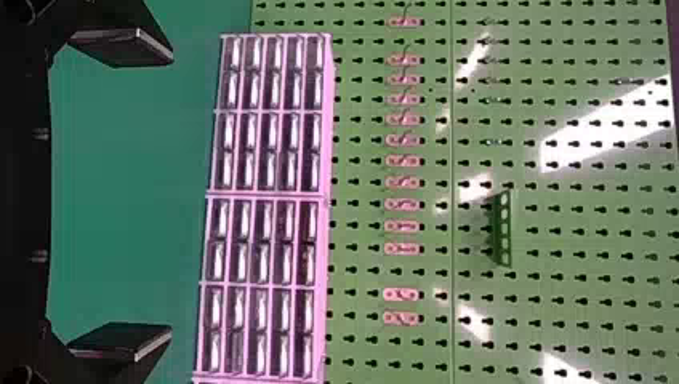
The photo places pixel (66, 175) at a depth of 349 mm.
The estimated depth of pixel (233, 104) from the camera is 677 mm.
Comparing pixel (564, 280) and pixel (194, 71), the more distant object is pixel (564, 280).
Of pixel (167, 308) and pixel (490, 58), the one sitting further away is pixel (490, 58).
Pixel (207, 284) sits 630 mm from the camera.
